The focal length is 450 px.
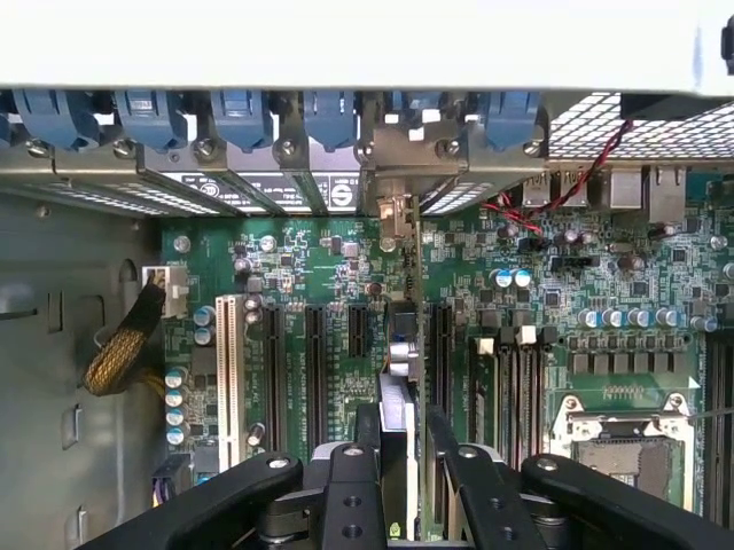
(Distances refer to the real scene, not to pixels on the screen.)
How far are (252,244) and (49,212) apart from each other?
0.088 meters

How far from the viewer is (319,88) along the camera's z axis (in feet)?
0.237

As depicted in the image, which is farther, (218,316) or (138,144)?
(218,316)

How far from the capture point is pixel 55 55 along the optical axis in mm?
68

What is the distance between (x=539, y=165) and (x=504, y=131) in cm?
1.8

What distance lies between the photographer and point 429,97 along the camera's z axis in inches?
4.07

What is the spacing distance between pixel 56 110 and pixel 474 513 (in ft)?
0.382

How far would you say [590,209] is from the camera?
213 mm

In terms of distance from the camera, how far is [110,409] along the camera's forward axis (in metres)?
0.186

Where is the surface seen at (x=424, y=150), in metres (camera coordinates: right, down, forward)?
(0.015, -0.033, 0.115)

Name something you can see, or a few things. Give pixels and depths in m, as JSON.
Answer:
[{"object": "motherboard", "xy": [310, 276], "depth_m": 0.222}, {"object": "gpu", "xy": [397, 390], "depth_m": 0.146}]

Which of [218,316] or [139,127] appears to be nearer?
[139,127]

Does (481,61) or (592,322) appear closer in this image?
(481,61)

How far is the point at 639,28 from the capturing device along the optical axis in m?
0.072

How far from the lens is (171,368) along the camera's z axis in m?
0.221

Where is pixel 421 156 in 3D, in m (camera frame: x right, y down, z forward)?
(0.014, -0.032, 0.115)

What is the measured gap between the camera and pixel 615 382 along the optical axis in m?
0.228

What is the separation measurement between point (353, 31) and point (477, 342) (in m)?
0.163
